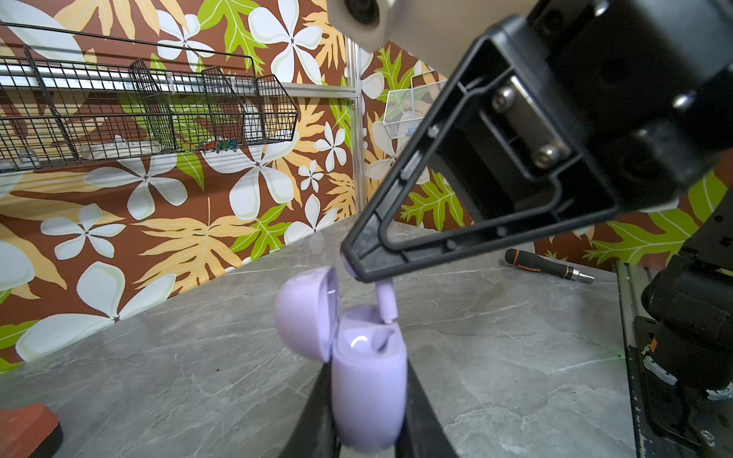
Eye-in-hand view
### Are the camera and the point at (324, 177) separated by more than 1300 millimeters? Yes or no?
no

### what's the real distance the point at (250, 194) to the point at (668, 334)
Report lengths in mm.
about 774 millimeters

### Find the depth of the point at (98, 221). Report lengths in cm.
about 46.3 centimeters

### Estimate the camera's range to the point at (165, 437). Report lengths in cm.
about 29.4 centimeters

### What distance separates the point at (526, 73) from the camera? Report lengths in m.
about 0.074 meters

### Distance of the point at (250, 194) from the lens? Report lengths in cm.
about 66.9 centimeters

